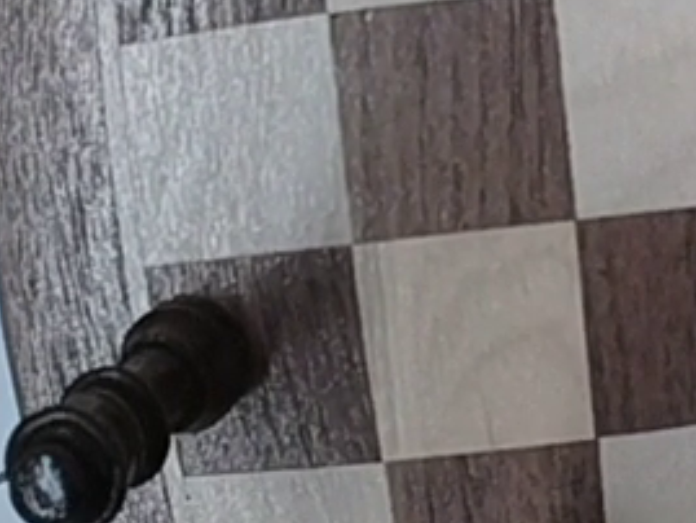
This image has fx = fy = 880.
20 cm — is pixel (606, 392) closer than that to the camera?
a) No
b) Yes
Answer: b)
